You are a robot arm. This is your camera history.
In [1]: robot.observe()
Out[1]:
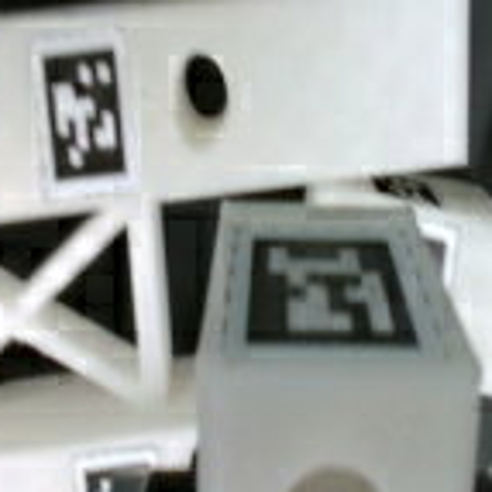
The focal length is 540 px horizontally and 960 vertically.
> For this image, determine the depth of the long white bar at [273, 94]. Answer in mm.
155
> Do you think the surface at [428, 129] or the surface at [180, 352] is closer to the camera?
surface at [428, 129]
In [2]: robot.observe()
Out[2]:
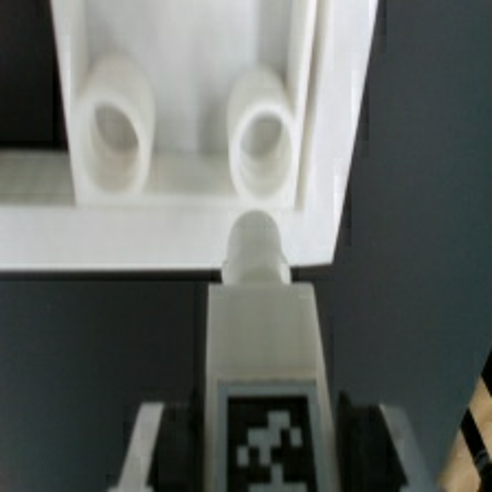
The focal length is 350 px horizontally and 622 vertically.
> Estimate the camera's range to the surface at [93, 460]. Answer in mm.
263
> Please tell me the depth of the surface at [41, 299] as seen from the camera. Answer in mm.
211
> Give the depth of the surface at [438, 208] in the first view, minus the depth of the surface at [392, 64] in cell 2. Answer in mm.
-27
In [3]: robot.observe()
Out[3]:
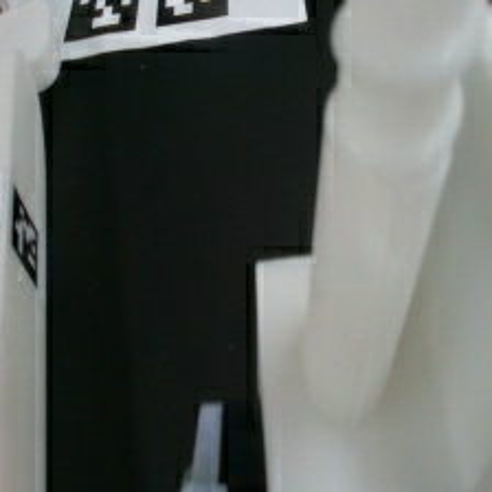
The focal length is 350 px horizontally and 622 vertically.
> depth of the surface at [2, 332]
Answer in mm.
120
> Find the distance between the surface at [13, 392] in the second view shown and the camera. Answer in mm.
232
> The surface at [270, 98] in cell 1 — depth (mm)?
155
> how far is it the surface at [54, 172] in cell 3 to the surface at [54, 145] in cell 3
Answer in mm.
12
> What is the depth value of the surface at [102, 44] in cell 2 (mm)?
167
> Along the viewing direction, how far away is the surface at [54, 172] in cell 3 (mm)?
187
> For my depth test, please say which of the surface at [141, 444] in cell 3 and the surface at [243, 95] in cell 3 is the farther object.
surface at [243, 95] in cell 3
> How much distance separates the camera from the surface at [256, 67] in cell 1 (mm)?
154
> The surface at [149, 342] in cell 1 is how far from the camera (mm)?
177
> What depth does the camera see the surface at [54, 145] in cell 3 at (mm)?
194
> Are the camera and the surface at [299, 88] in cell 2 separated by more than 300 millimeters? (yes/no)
no
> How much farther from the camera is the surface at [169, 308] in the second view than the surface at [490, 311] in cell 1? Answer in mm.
63
